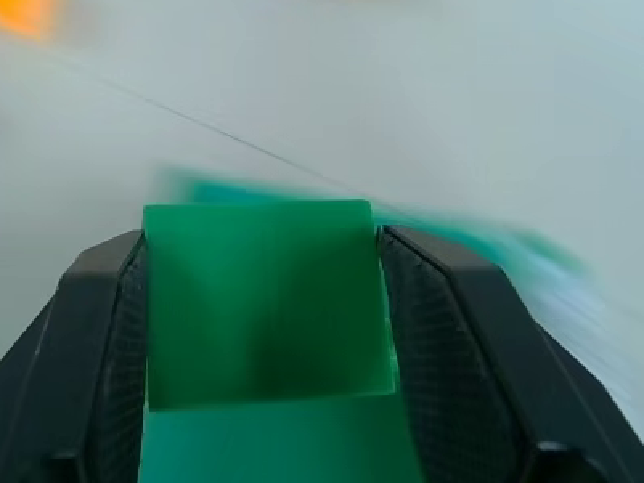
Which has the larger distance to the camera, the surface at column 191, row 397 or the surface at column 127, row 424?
Of the two, the surface at column 191, row 397 and the surface at column 127, row 424, the farther is the surface at column 191, row 397.
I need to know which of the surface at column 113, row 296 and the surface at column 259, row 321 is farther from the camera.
Of the surface at column 113, row 296 and the surface at column 259, row 321, the one with the larger depth is the surface at column 259, row 321.
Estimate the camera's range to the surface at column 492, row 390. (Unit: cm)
The distance from the camera to the surface at column 492, row 390 is 6.6 cm.
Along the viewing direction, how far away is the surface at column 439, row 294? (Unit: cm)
The surface at column 439, row 294 is at a depth of 7.8 cm.
